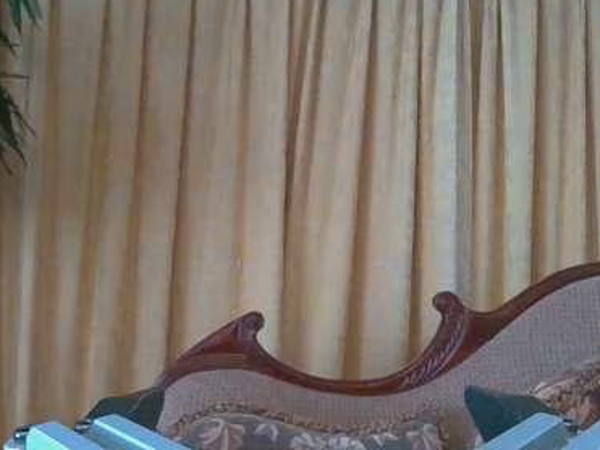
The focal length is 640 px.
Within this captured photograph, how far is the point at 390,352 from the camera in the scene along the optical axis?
91.40 inches

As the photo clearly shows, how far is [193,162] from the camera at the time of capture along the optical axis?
2367 mm

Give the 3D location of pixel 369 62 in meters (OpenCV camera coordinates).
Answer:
(0.261, -0.610, 2.432)

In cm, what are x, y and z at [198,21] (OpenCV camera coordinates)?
(-38.2, -75.8, 240.6)

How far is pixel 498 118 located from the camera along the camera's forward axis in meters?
2.451

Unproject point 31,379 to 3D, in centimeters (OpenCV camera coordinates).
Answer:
(-95.9, 55.3, 222.5)

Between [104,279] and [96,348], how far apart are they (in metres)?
0.258

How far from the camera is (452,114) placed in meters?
2.398

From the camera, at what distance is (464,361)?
1.814 m

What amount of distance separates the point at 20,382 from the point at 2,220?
59.1 cm

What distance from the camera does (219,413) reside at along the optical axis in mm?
1539

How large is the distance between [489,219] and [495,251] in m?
0.124

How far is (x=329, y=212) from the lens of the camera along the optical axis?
2381 mm

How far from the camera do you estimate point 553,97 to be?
2477 mm

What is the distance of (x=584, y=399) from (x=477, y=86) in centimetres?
131.2

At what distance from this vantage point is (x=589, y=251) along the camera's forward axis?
242.9cm

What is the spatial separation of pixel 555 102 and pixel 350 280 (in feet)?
3.439

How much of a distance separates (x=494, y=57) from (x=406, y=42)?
34.4 centimetres
